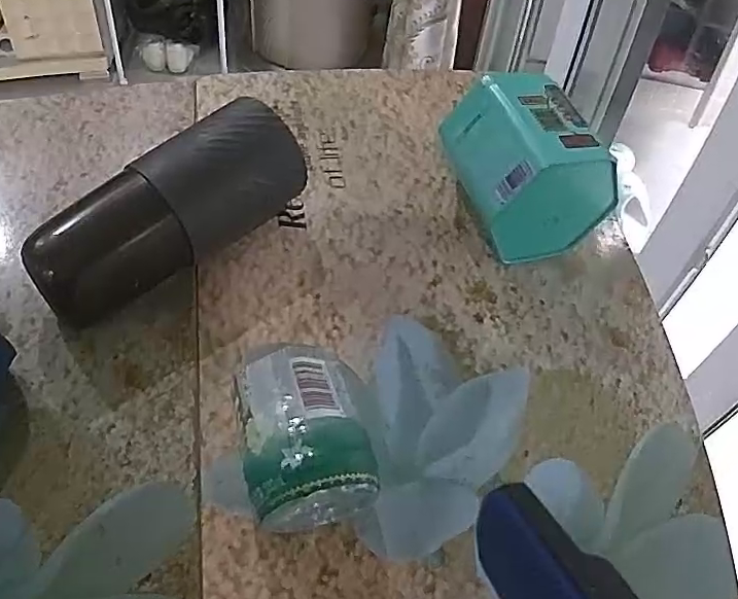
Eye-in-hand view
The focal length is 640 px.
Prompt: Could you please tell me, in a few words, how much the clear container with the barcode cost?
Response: Sorry, the photo can't show its price.

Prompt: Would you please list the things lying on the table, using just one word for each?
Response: Tumbler, box, jar

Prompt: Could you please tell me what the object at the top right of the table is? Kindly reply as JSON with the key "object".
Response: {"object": "teal box with a hexagonal end"}

Prompt: Give me the range from the camera to the black flask at (165,224). Measure in millimeters.
Response: 344 mm

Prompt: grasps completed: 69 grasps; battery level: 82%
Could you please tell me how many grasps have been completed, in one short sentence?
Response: So far, 69 grasps have been completed.

